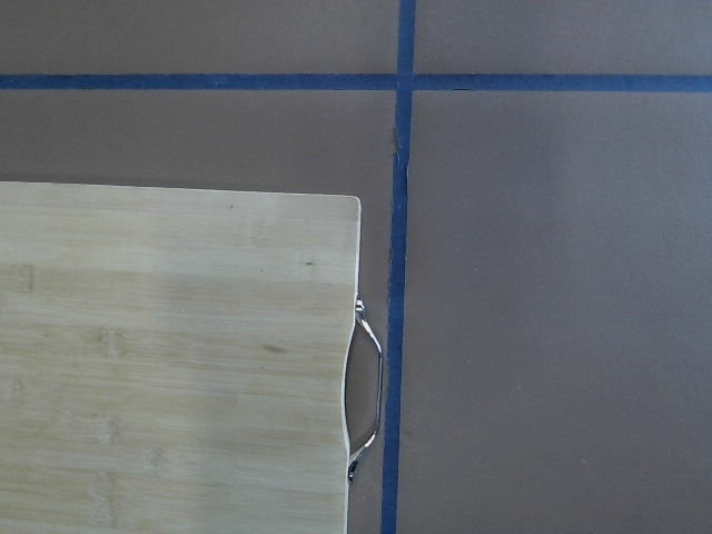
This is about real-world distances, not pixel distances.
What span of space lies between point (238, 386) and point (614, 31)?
1.074 feet

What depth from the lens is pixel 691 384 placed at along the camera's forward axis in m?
0.32

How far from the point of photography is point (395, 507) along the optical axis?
1.108ft

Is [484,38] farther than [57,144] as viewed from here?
No

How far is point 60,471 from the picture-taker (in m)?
0.34

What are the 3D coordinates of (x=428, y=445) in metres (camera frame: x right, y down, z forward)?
(0.047, 0.117, 0.335)

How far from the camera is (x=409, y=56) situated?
33.1 cm

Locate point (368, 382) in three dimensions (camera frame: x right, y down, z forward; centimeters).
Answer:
(0.7, 7.6, 33.7)

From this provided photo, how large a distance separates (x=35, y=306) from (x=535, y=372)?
1.085ft

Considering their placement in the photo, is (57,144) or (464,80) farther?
(57,144)

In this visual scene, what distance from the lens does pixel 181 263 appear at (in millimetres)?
333

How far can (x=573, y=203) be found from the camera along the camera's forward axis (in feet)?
1.07

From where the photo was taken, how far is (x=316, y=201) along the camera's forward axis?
32.7 cm

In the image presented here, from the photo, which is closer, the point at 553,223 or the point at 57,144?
the point at 553,223

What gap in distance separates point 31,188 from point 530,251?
1.082ft

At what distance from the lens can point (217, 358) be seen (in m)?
0.33

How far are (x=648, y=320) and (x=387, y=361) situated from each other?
6.52 inches

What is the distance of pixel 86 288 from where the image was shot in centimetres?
33.8

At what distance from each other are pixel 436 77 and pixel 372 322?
163mm

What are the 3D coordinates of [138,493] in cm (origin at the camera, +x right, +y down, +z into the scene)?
(-14.5, 15.1, 34.1)
